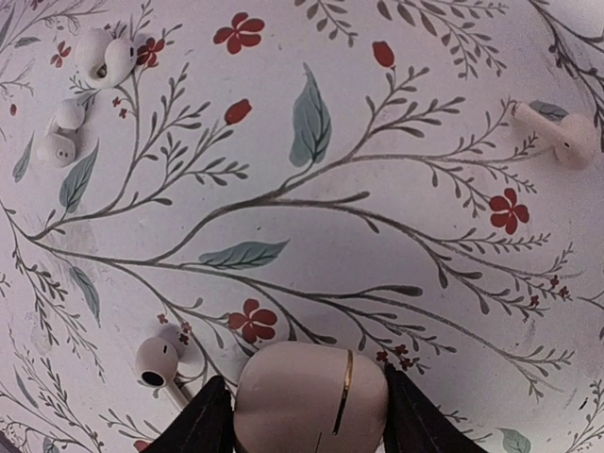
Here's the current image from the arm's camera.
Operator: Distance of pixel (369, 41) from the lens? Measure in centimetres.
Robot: 8.9
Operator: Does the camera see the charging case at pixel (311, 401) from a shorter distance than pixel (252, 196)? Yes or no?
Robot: Yes
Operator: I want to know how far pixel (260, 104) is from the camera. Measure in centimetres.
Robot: 9.4
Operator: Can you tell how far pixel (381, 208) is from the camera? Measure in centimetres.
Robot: 9.1
